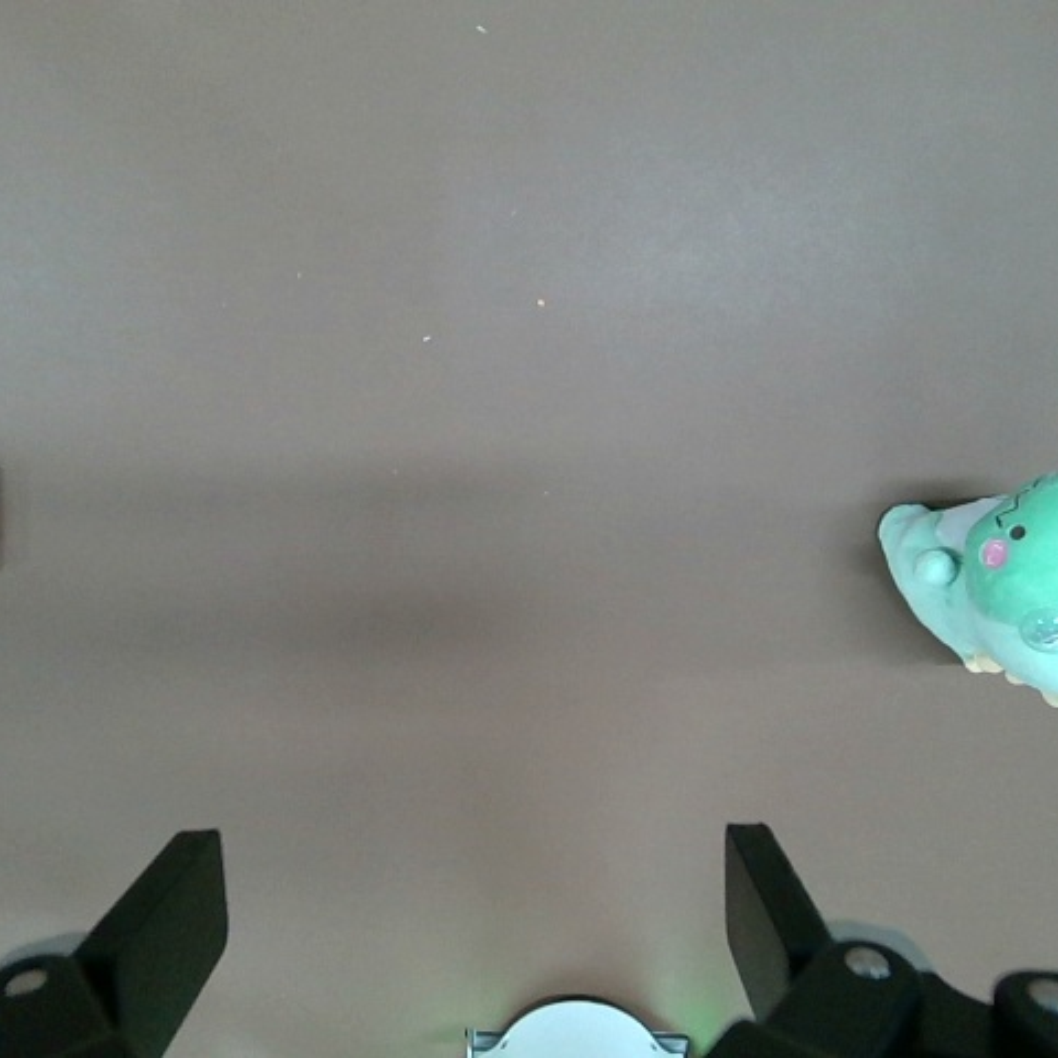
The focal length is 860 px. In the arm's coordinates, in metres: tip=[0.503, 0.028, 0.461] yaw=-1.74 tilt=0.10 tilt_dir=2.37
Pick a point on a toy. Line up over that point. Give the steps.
Toy: at (1048, 585)
Where the gripper would land: (549, 486)
Gap right in the picture ≈ 0.269 m
Gap up in the picture ≈ -0.028 m
Picture right, in the arm's axes = (cos(yaw), sin(yaw)) = (cos(-1.74), sin(-1.74)) = (-0.168, -0.986)
Picture up, in the arm's axes = (-sin(yaw), cos(yaw)) = (0.986, -0.168)
Move = gap right · picture right + gap up · picture up = 0.269 · (-0.168, -0.986) + (-0.028) · (0.986, -0.168) = (-0.073, -0.261) m
Target = tip + move = (0.503, 0.028) + (-0.073, -0.261) = (0.430, -0.233) m
Length of the move = √((-0.073)² + (-0.261)²) = 0.271 m
Already lined up (within 0.02 m)? 0.271 ≥ 0.02, so no
